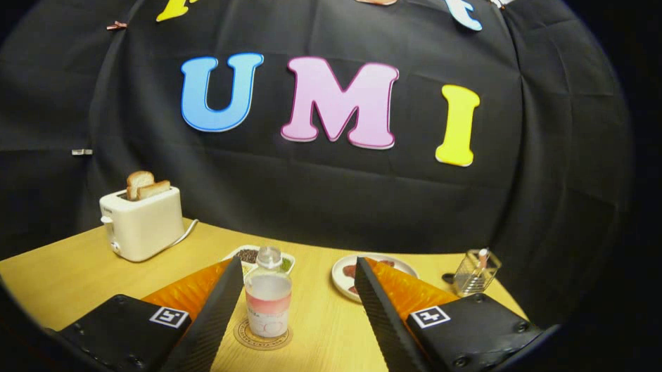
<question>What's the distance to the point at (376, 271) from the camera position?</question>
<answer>129 millimeters</answer>
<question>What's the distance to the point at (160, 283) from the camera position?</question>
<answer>344 millimeters</answer>
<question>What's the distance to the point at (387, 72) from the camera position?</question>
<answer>631 millimeters</answer>
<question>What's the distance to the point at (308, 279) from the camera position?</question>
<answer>427 millimeters</answer>
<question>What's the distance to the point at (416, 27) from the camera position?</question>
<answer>592 millimeters</answer>
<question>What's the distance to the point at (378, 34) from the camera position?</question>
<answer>603 millimeters</answer>
